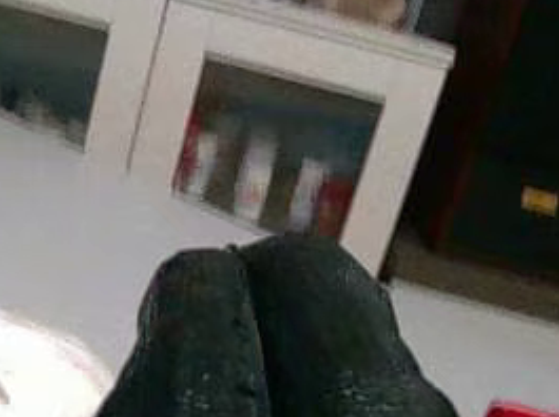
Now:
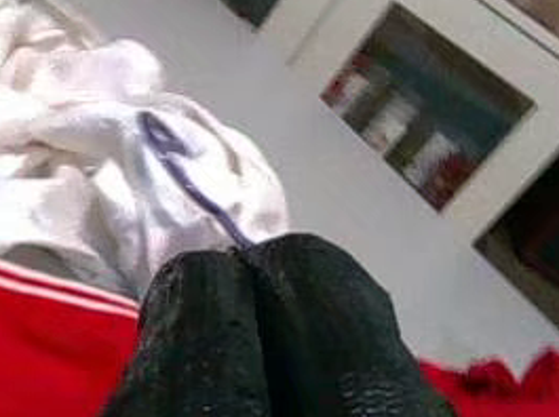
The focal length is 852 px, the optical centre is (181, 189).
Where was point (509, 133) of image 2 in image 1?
[373, 135]
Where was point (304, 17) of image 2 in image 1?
[128, 102]
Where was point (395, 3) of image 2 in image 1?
[210, 54]
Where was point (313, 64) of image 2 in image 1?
[153, 151]
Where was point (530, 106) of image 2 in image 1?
[382, 102]
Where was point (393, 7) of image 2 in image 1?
[210, 60]
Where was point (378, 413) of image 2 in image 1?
on the gripper
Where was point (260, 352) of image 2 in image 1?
on the gripper
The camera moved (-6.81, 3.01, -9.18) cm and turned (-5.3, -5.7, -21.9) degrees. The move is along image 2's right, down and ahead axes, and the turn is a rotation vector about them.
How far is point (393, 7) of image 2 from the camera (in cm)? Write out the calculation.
Match in image 1: (210, 60)
Lens distortion: small
With the camera's turn undone = (210, 60) rotated by (5.3, 5.7, 21.9) degrees = (357, 15)
Parallax in x = 357 - 393 = -36 px
Pixels from centre = 357 - 181 = 176 px
Depth = (focal length * move right - pixels from centre * move ahead) / parallax = (852 * (-6.81) - 176 * (-9.18)) / (-36) = (-5802.12 - (-1615.68)) / (-36) = -4186.44 / (-36) = 116.3 cm
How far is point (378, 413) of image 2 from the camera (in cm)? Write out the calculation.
Match in image 1: it moves with the camera, so can't triangulate
Depth ~ 6.4 cm
